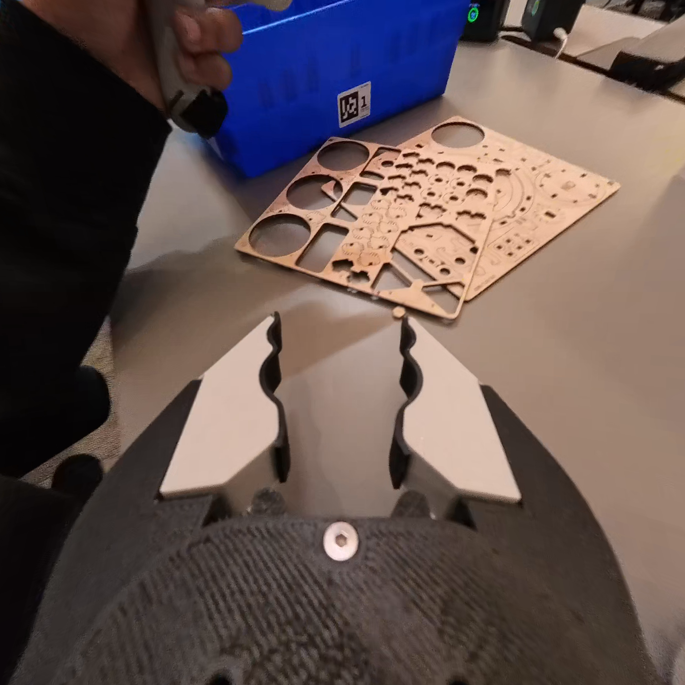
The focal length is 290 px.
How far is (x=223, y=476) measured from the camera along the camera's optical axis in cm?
6.4

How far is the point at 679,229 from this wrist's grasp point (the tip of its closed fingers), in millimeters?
270

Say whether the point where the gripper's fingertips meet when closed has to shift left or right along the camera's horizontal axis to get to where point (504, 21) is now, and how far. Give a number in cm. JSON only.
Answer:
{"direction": "right", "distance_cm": 24.1}

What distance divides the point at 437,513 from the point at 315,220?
0.24m

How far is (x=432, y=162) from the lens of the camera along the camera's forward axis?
280 millimetres

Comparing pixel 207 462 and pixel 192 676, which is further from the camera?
pixel 207 462

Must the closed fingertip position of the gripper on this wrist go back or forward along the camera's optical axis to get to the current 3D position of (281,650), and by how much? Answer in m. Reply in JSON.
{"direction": "back", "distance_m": 0.114}

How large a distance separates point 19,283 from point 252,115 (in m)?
0.22

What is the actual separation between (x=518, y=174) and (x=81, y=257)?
1.144 feet

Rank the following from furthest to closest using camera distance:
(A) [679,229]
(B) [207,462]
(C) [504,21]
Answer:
1. (C) [504,21]
2. (A) [679,229]
3. (B) [207,462]

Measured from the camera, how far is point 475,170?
268 millimetres

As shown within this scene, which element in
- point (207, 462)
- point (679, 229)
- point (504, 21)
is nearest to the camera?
point (207, 462)

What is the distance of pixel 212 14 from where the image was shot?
16.1 centimetres

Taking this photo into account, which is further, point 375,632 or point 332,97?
point 332,97

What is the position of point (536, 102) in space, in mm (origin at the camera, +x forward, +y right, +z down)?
(322, 217, -268)

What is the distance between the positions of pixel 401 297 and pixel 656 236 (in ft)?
0.65

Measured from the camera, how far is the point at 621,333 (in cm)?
17.9

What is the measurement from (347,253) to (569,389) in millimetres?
171

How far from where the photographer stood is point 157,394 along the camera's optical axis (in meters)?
0.19

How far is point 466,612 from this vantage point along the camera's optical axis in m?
0.04

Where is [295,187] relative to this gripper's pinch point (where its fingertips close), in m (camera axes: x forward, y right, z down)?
(0.131, -0.046, -0.139)

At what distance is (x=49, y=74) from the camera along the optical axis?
0.15 m

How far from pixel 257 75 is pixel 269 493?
308 mm

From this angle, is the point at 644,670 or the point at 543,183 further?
the point at 543,183

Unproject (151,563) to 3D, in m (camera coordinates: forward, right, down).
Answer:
(0.050, -0.033, 0.038)

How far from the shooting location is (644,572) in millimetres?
124

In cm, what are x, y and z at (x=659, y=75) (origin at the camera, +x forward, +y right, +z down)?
(30.4, 33.5, -28.3)
